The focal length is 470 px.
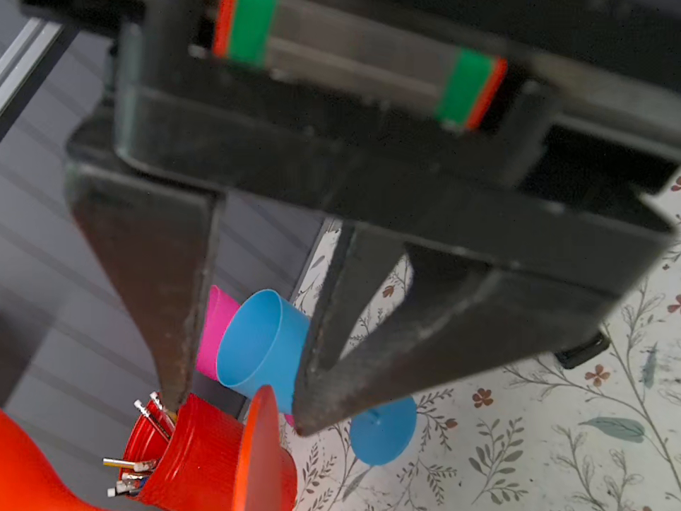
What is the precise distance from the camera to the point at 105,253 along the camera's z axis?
59mm

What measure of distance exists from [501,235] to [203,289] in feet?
0.130

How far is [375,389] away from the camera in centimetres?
9.6

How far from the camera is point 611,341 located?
1.224 ft

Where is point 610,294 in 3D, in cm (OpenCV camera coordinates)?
(3.4, 0.5, 7.3)

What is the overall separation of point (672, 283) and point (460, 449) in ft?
0.572

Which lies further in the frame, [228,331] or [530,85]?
[228,331]

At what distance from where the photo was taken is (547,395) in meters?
0.378

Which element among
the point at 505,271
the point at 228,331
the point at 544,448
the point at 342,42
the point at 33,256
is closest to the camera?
the point at 342,42

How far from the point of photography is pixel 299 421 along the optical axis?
125 mm

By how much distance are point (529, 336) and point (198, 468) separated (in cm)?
40.1

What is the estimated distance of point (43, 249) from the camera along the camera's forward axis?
506mm

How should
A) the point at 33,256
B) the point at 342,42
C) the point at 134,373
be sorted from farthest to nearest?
the point at 134,373
the point at 33,256
the point at 342,42

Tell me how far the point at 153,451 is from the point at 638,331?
1.421ft

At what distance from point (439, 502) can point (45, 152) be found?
1.768 ft

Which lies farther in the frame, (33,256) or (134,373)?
(134,373)

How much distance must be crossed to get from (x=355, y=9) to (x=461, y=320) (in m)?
0.045

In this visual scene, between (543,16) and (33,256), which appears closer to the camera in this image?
(543,16)

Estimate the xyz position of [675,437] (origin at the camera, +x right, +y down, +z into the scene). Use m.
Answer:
(0.186, 0.100, 0.317)

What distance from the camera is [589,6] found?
2.03 inches

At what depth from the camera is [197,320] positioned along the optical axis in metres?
0.075

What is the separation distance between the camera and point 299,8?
4.7 centimetres

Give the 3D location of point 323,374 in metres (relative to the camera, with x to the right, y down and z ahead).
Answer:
(-0.005, 0.028, 0.120)
